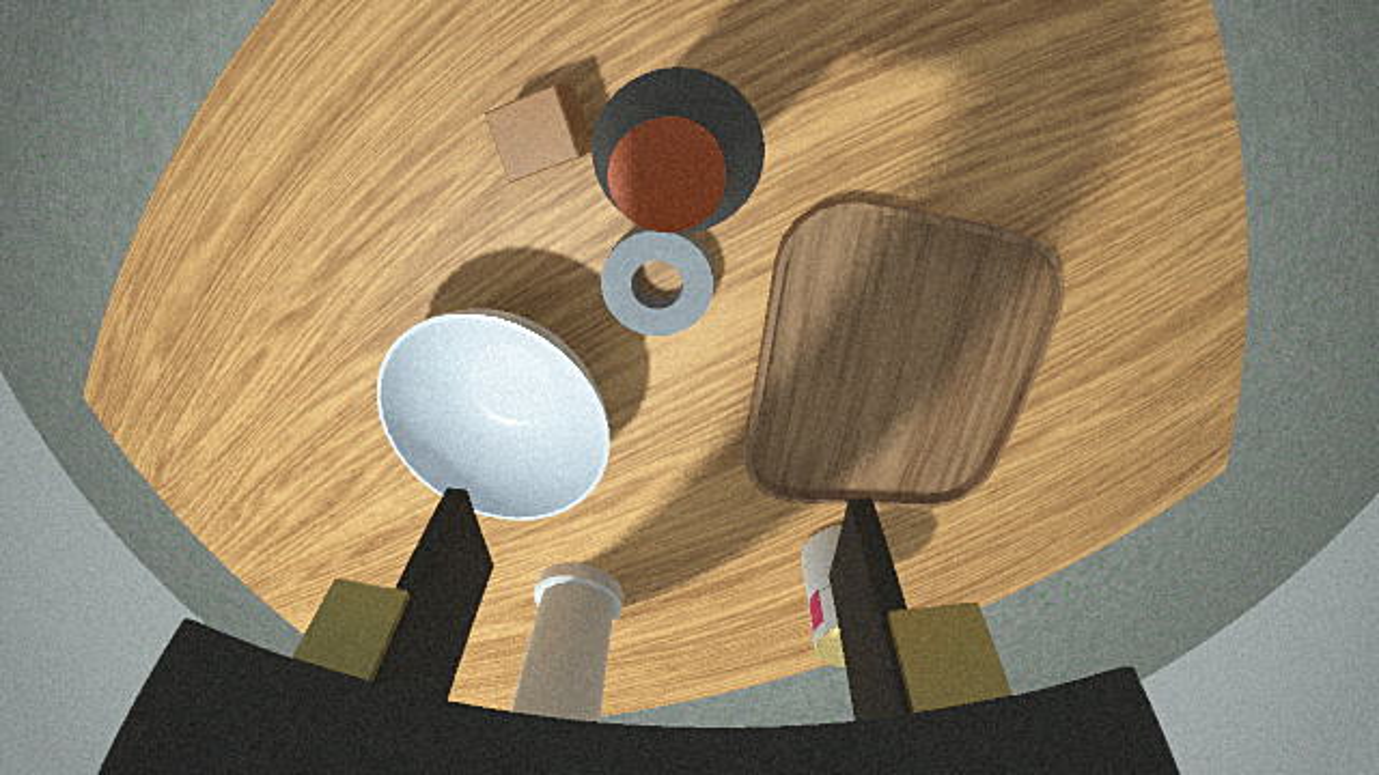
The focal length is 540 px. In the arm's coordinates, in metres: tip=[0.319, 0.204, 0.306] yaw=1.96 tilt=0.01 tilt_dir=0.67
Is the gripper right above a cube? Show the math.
Cube: at (539, 132)
Going straight down, the gripper lands at: (690, 214)
Offset right in the image: about -0.078 m
Offset up in the image: about 0.058 m
Image right, in the arm's axes = (cos(yaw), sin(yaw)) = (cos(1.96), sin(1.96)) = (-0.379, 0.925)
Image up, in the arm's axes = (-sin(yaw), cos(yaw)) = (-0.925, -0.379)
Move = offset right * image right + offset up * image up = -0.078 * (-0.379, 0.925) + 0.058 * (-0.925, -0.379) = (-0.024, -0.094) m
Target = tip + move = (0.319, 0.204) + (-0.024, -0.094) = (0.295, 0.110) m
Length of the move = sqrt((-0.024)^2 + (-0.094)^2) = 0.097 m
Lined up (within 0.02 m)? 0.097 >= 0.02, so no
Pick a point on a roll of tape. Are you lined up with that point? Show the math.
Roll of tape: at (647, 306)
Going straight down, the gripper lands at: (690, 214)
Offset right in the image: about -0.027 m
Offset up in the image: about -0.055 m
Image right, in the arm's axes = (cos(yaw), sin(yaw)) = (cos(1.96), sin(1.96)) = (-0.379, 0.925)
Image up, in the arm's axes = (-sin(yaw), cos(yaw)) = (-0.925, -0.379)
Move = offset right * image right + offset up * image up = -0.027 * (-0.379, 0.925) + (-0.055) * (-0.925, -0.379) = (0.061, -0.004) m
Target = tip + move = (0.319, 0.204) + (0.061, -0.004) = (0.380, 0.200) m
Length of the move = sqrt(0.061^2 + (-0.004)^2) = 0.061 m
Lined up (within 0.02 m)? 0.061 >= 0.02, so no
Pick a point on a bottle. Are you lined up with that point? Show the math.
Bottle: at (677, 153)
Going straight down, the gripper lands at: (690, 214)
Offset right in the image: about 0.002 m
Offset up in the image: about 0.060 m
Image right, in the arm's axes = (cos(yaw), sin(yaw)) = (cos(1.96), sin(1.96)) = (-0.379, 0.925)
Image up, in the arm's axes = (-sin(yaw), cos(yaw)) = (-0.925, -0.379)
Move = offset right * image right + offset up * image up = 0.002 * (-0.379, 0.925) + 0.060 * (-0.925, -0.379) = (-0.056, -0.021) m
Target = tip + move = (0.319, 0.204) + (-0.056, -0.021) = (0.263, 0.183) m
Length of the move = sqrt((-0.056)^2 + (-0.021)^2) = 0.060 m
Lined up (within 0.02 m)? 0.060 >= 0.02, so no
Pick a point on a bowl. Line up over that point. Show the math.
Bowl: at (494, 414)
Going straight down, the gripper lands at: (690, 214)
Offset right in the image: about -0.152 m
Offset up in the image: about -0.149 m
Image right, in the arm's axes = (cos(yaw), sin(yaw)) = (cos(1.96), sin(1.96)) = (-0.379, 0.925)
Image up, in the arm's axes = (-sin(yaw), cos(yaw)) = (-0.925, -0.379)
Move = offset right * image right + offset up * image up = -0.152 * (-0.379, 0.925) + (-0.149) * (-0.925, -0.379) = (0.195, -0.084) m
Target = tip + move = (0.319, 0.204) + (0.195, -0.084) = (0.514, 0.120) m
Length of the move = sqrt(0.195^2 + (-0.084)^2) = 0.212 m
Lined up before moving (within 0.02 m)? 0.212 >= 0.02, so no
